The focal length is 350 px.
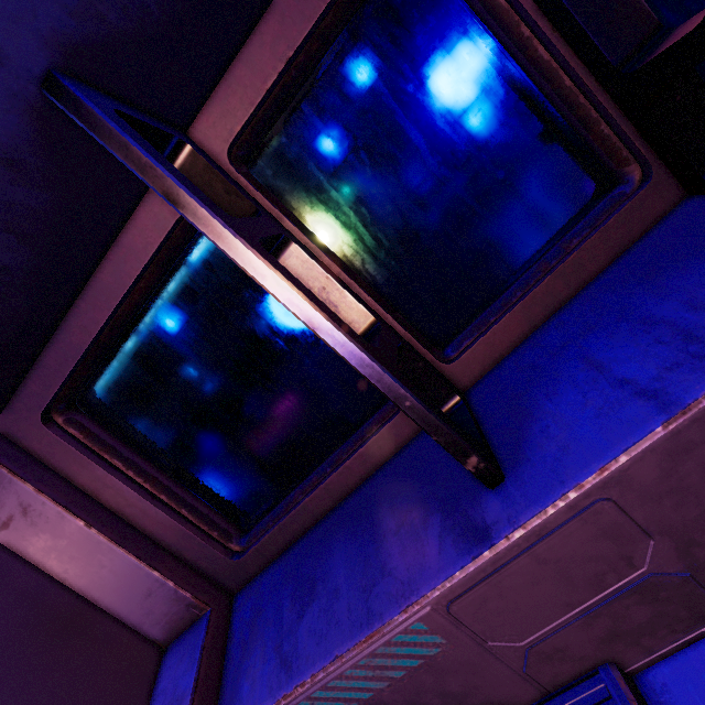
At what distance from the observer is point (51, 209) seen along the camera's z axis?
1071mm

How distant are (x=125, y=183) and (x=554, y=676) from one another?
2.12 meters

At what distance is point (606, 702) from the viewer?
3.35 feet

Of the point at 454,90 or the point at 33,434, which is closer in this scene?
the point at 454,90

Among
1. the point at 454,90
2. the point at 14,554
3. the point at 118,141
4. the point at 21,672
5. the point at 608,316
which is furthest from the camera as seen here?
the point at 14,554

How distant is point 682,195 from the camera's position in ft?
3.86

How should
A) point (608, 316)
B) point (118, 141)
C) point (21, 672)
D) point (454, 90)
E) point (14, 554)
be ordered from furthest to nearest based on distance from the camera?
1. point (14, 554)
2. point (21, 672)
3. point (454, 90)
4. point (608, 316)
5. point (118, 141)

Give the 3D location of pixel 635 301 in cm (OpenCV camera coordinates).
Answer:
(88, -16, 110)

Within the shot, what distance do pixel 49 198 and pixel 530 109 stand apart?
162cm

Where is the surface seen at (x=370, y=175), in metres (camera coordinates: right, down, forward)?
(0.07, -0.69, 1.37)

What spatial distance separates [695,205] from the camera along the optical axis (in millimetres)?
1135

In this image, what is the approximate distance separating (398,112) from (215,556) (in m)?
2.12

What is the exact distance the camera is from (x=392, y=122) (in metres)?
1.32

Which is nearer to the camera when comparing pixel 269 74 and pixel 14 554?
pixel 269 74

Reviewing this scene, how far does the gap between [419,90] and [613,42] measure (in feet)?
1.89

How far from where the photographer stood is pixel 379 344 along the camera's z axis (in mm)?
1113

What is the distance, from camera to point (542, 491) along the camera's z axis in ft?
3.21

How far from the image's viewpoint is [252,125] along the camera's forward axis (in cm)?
125

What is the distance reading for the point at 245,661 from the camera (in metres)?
1.47

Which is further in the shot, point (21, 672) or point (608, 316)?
point (21, 672)

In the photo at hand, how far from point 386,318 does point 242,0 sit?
1051 millimetres

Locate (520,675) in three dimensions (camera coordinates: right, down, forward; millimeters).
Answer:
(533, 1026, 1119)

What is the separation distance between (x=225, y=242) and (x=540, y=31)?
3.80ft
